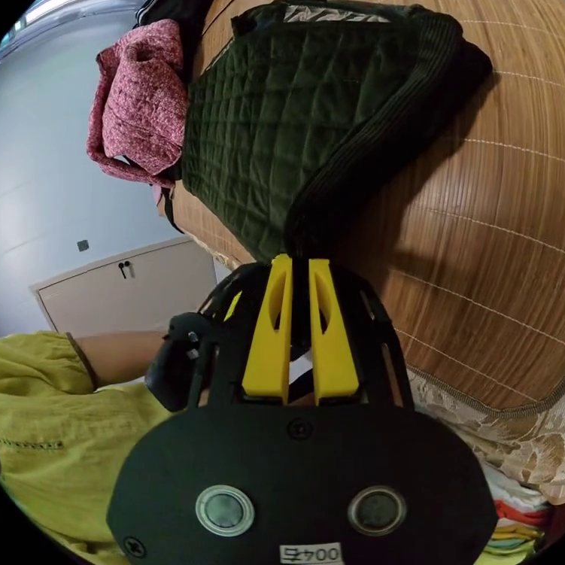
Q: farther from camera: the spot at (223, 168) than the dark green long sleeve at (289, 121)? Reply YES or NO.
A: YES
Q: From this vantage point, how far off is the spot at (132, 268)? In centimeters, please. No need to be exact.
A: 209
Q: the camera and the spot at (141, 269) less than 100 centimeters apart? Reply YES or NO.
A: NO
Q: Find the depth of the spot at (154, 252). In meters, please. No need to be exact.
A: 2.17
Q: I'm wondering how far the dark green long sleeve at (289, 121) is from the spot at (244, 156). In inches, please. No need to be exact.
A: 5
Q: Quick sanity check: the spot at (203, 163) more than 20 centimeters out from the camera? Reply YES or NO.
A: YES
